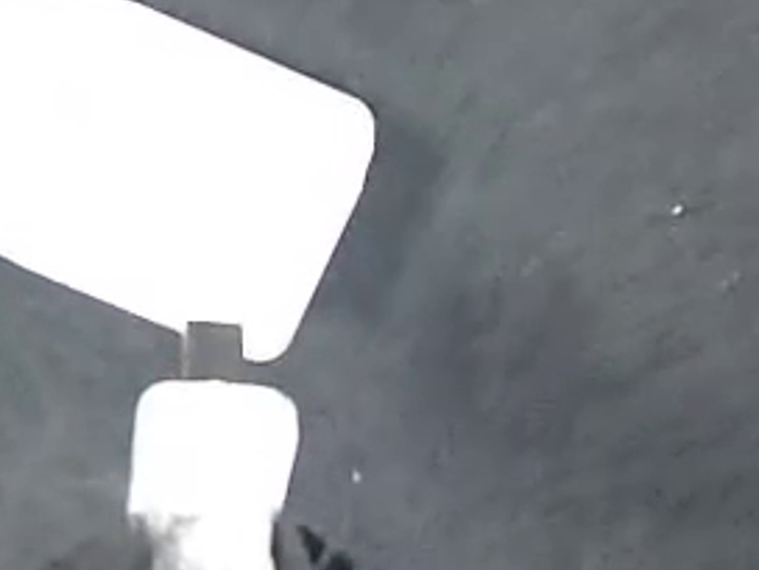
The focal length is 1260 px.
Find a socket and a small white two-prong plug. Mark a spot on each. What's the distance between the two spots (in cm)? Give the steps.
Socket: at (135, 160), depth ≈ 14.1 cm
Small white two-prong plug: at (210, 473), depth ≈ 12.5 cm
Gap across the image ≈ 3.5 cm
Depth gap = 14.1 - 12.5 = 1.6 cm
Straight-line distance = √(gap across the image² + depth gap²) = √(3.5² + 1.6²) = 3.8 cm
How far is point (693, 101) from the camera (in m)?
0.148
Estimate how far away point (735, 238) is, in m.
0.157
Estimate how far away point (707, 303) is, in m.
0.162
